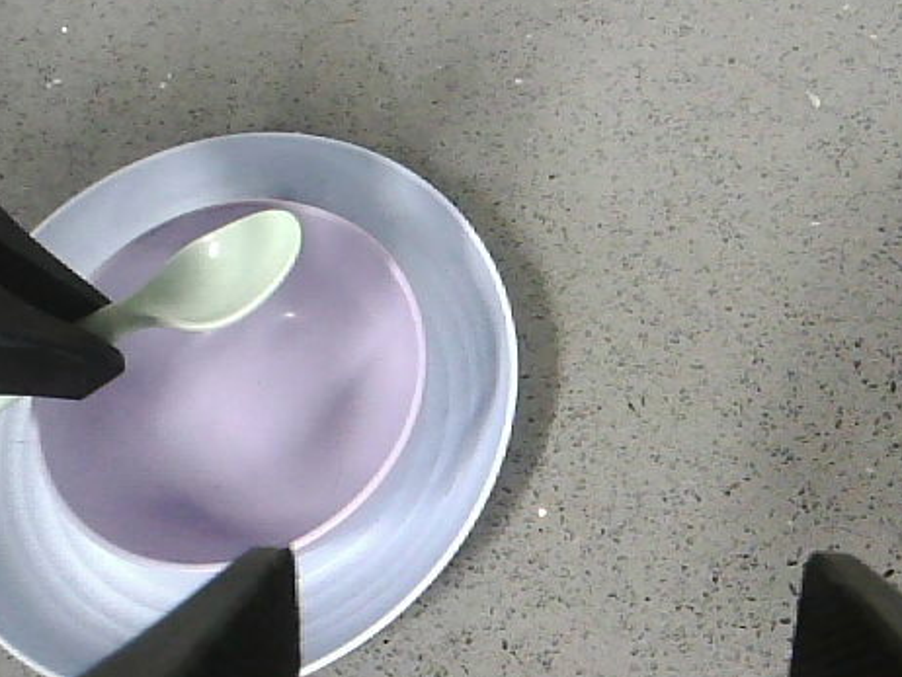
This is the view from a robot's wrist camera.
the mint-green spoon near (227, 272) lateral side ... left
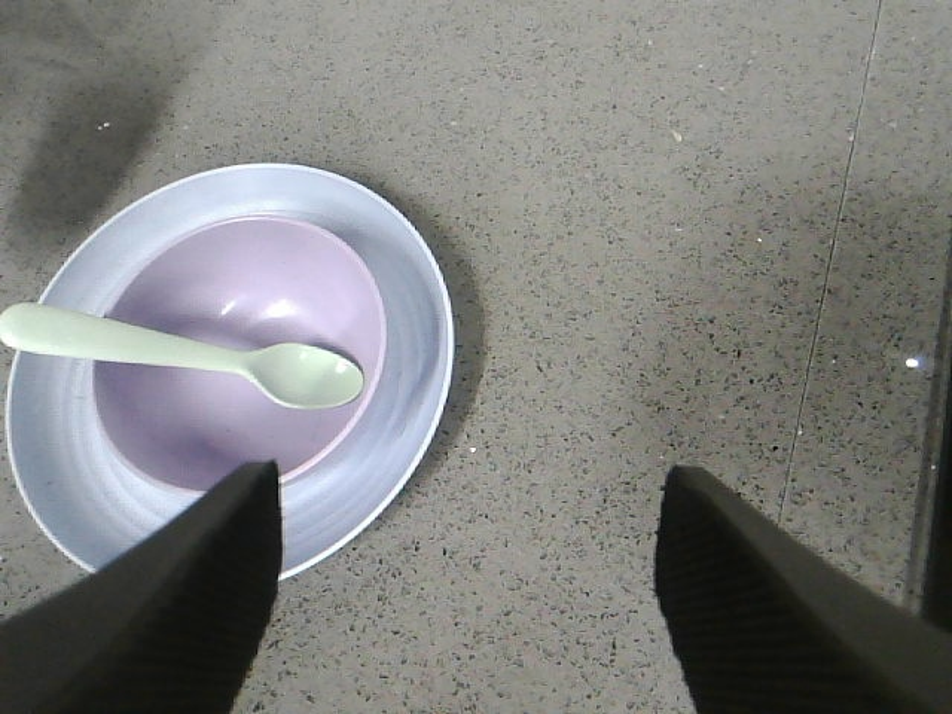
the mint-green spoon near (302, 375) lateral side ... left
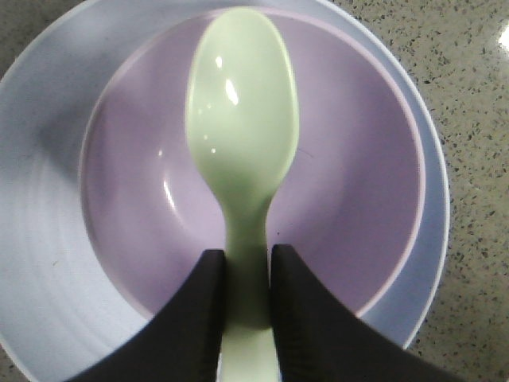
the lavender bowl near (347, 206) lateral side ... right
